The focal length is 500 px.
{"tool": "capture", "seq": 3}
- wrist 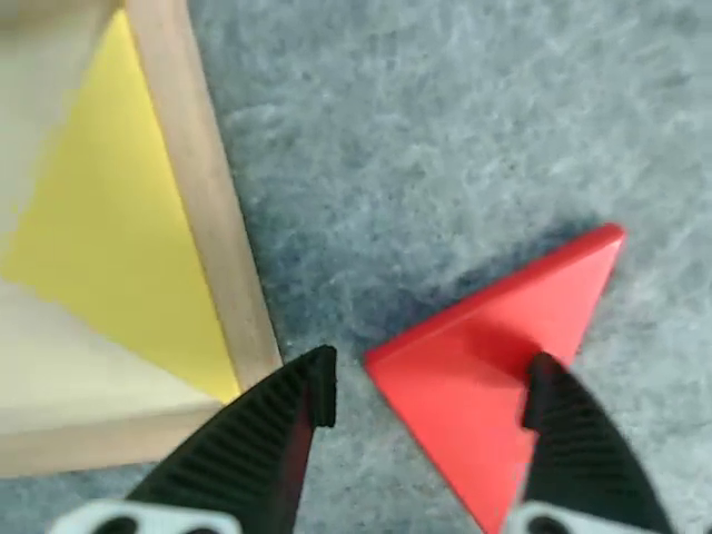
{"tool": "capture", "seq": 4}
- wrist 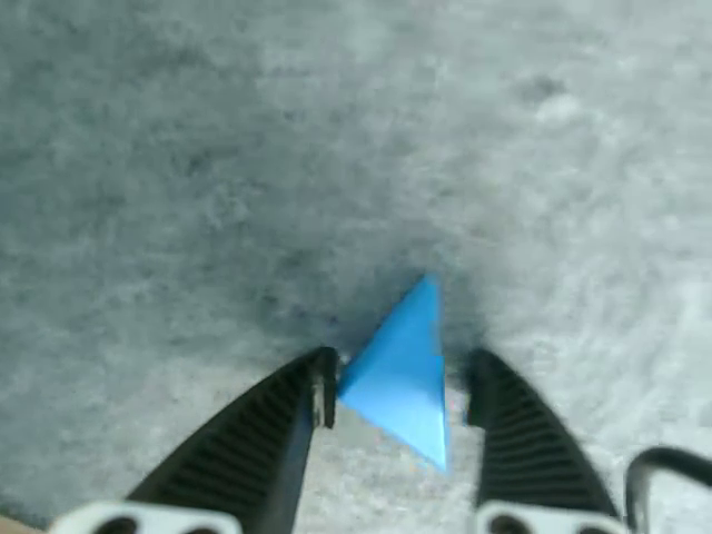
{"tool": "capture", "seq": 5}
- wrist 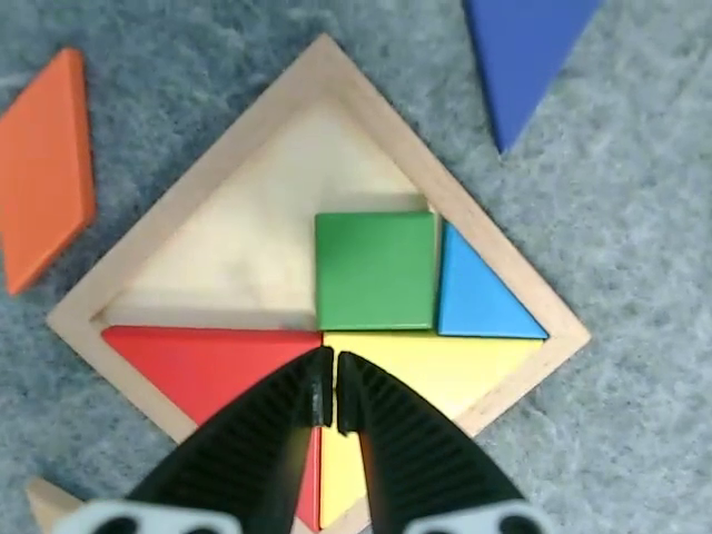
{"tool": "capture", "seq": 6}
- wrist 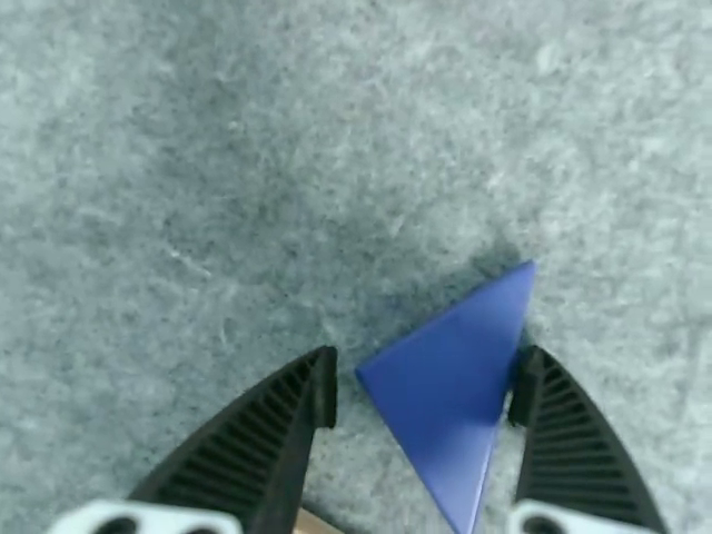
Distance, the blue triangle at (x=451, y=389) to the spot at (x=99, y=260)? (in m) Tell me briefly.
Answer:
It comes to 0.093 m.
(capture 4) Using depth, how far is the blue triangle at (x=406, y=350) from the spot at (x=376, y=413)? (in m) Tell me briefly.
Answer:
That's roughly 0.016 m.
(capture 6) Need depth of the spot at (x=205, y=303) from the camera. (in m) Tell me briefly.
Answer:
It's about 0.126 m away.
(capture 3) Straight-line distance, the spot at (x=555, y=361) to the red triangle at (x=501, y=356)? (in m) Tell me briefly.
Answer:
Estimated: 0.014 m.
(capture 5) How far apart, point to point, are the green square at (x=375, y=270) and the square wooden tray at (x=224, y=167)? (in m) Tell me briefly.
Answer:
Straight line: 0.054 m.
